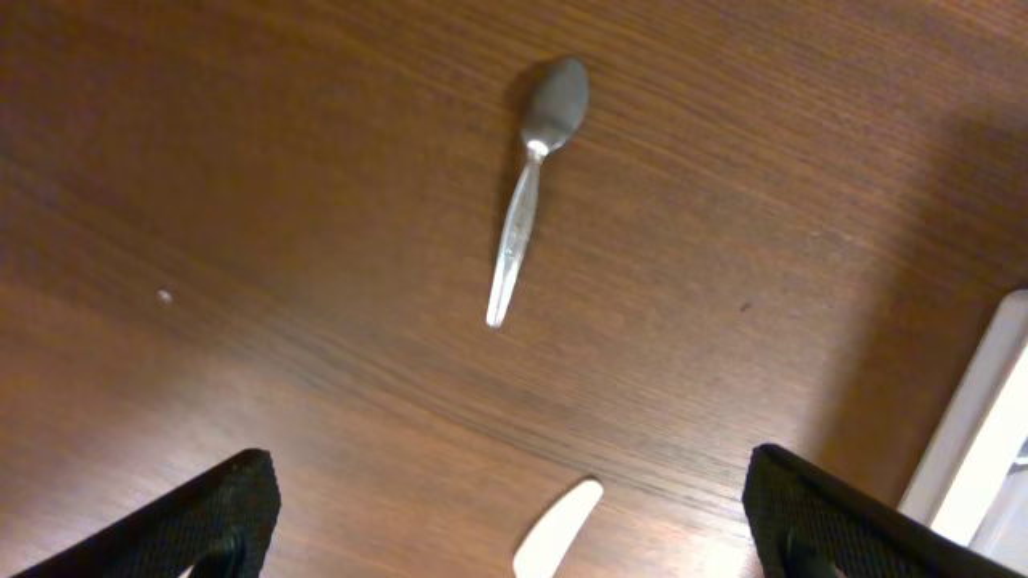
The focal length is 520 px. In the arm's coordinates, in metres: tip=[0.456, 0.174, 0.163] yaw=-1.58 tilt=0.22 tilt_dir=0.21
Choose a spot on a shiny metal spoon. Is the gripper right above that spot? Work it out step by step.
Shiny metal spoon: at (554, 114)
Spot straight below the gripper: (530, 276)
Error right in the image ≈ 0.010 m
Error up in the image ≈ 0.077 m
Image right, in the arm's axes = (cos(yaw), sin(yaw)) = (cos(-1.58), sin(-1.58)) = (-0.009, -1.000)
Image up, in the arm's axes = (-sin(yaw), cos(yaw)) = (1.000, -0.009)
Move = error right * image right + error up * image up = 0.010 * (-0.009, -1.000) + 0.077 * (1.000, -0.009) = (0.077, -0.011) m
New position = tip + move = (0.456, 0.174) + (0.077, -0.011) = (0.533, 0.163) m
Distance to move = sqrt(0.077^2 + (-0.011)^2) = 0.078 m
Lined up (within 0.02 m)? 0.078 >= 0.02, so no
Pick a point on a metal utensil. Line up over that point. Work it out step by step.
Metal utensil: at (540, 553)
Spot straight below the gripper: (530, 276)
Error right in the image ≈ 0.009 m
Error up in the image ≈ -0.166 m
Image right, in the arm's axes = (cos(yaw), sin(yaw)) = (cos(-1.58), sin(-1.58)) = (-0.009, -1.000)
Image up, in the arm's axes = (-sin(yaw), cos(yaw)) = (1.000, -0.009)
Move = error right * image right + error up * image up = 0.009 * (-0.009, -1.000) + (-0.166) * (1.000, -0.009) = (-0.166, -0.008) m
New position = tip + move = (0.456, 0.174) + (-0.166, -0.008) = (0.290, 0.166) m
Distance to move = sqrt((-0.166)^2 + (-0.008)^2) = 0.166 m
Lined up before moving (within 0.02 m)? 0.166 >= 0.02, so no
